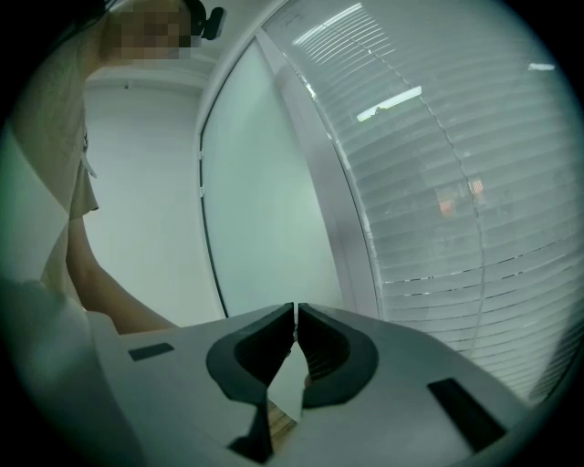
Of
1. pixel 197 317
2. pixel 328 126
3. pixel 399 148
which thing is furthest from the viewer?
pixel 197 317

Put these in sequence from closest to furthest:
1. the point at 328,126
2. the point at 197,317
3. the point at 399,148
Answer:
1. the point at 399,148
2. the point at 328,126
3. the point at 197,317

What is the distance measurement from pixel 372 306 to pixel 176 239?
100.8cm

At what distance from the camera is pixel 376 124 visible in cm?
17.2

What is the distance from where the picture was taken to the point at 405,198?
16.4 cm

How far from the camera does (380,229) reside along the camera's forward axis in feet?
0.614

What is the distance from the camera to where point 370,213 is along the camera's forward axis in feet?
0.639

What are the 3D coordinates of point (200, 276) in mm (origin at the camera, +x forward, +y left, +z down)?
(741, 585, 271)

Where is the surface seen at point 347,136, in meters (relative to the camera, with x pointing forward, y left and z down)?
(0.201, -0.092, -0.169)

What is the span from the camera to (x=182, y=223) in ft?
2.441

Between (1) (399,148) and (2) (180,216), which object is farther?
(2) (180,216)

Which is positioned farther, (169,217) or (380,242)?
(169,217)

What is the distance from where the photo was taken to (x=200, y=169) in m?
0.826

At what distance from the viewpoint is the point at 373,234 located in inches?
7.65

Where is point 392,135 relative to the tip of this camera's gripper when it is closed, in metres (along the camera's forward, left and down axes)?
(0.053, -0.160, -0.206)

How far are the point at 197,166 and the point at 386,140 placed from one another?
111.9cm

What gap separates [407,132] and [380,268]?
21.6 centimetres

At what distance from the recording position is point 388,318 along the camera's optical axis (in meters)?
0.182

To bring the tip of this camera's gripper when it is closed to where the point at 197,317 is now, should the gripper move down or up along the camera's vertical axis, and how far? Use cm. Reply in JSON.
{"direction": "down", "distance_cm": 47.1}

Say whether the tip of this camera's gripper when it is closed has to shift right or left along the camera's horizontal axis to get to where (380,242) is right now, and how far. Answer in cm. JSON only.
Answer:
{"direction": "right", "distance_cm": 13.9}

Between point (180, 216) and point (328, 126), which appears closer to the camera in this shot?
point (328, 126)

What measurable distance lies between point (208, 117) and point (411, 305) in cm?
150.8

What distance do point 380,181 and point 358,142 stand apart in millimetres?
77

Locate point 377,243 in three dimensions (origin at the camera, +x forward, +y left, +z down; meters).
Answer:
(0.192, -0.127, 0.016)

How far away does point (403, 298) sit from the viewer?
0.554ft

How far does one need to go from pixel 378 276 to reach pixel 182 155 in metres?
1.314

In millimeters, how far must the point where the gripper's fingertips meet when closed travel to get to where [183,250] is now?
915
